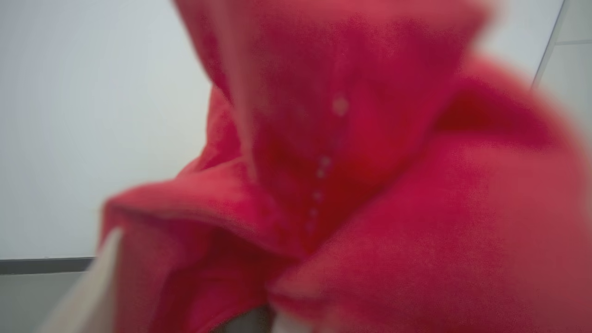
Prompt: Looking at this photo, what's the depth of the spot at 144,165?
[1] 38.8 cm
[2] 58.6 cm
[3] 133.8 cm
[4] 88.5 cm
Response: [2]

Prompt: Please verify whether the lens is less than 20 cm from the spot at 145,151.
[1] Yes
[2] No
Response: [2]

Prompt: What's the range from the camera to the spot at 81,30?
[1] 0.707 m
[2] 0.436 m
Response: [2]

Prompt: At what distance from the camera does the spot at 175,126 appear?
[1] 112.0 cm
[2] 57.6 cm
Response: [2]

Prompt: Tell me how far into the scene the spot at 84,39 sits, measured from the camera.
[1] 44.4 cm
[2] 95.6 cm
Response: [1]

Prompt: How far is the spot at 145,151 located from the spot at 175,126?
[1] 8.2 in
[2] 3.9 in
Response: [2]

